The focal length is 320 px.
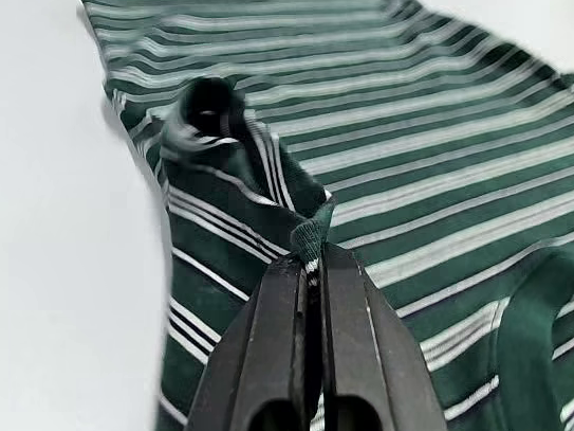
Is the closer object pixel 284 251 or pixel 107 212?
pixel 284 251

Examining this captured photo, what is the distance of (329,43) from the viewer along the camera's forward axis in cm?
27.3

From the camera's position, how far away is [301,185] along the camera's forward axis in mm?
126

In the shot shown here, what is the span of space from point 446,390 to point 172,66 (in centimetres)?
23.9

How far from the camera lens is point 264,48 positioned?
257 mm

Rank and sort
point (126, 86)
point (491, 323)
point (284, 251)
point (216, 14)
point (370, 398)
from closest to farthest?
point (370, 398) → point (284, 251) → point (491, 323) → point (126, 86) → point (216, 14)

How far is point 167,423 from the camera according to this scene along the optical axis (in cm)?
11.4

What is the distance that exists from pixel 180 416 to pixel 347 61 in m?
0.260

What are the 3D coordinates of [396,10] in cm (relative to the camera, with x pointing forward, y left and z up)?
(31.5, -10.2, 19.0)

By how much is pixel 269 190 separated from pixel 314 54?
0.601 feet

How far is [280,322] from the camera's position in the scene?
63 millimetres

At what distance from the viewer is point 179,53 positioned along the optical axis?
0.231 m

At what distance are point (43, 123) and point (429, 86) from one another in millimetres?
264

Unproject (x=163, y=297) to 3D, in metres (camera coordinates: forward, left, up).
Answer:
(0.137, 0.054, -0.035)

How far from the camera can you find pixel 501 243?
0.561 ft

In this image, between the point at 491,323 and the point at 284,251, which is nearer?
the point at 284,251

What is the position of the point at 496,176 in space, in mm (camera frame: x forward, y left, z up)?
(203, -131, 24)

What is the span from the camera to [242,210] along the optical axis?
0.403 ft

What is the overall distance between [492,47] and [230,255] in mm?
297

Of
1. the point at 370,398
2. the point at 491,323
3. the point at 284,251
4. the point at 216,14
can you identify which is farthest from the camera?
the point at 216,14

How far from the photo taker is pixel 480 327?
142 millimetres
